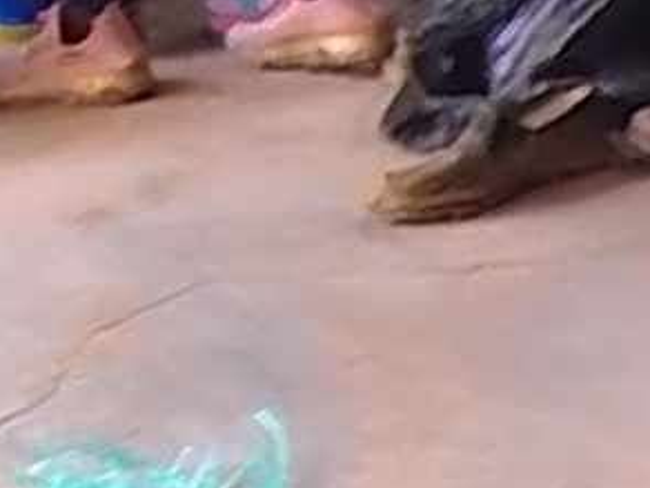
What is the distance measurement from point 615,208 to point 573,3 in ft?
0.80

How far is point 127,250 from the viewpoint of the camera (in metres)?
1.30

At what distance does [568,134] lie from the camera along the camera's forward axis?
1328mm

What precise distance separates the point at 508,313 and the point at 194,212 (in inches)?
14.08

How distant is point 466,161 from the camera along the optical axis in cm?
127.6

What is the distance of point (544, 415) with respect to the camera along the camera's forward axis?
3.252ft

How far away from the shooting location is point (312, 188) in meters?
1.38

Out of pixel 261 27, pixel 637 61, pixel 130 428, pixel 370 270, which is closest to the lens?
pixel 130 428

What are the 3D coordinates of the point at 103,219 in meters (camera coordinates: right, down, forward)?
(-0.198, -0.022, 1.396)

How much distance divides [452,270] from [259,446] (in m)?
0.33

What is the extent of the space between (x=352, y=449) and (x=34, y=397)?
0.24m

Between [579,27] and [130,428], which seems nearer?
[130,428]

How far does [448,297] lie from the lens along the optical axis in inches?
45.94

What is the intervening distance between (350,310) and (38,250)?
0.32m

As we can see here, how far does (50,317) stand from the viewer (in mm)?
1185

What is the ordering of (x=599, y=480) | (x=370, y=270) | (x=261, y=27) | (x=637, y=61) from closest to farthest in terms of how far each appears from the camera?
(x=599, y=480) < (x=370, y=270) < (x=637, y=61) < (x=261, y=27)

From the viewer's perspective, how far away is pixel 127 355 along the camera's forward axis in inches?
43.74

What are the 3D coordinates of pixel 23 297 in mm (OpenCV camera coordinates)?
(-239, 42, 1234)

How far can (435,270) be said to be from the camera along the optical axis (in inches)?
47.77

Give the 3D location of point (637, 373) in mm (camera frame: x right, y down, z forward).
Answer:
(205, 85, 1029)

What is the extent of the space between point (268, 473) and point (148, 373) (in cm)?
20.0

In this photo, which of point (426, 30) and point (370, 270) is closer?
point (370, 270)

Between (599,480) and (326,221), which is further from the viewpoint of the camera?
(326,221)
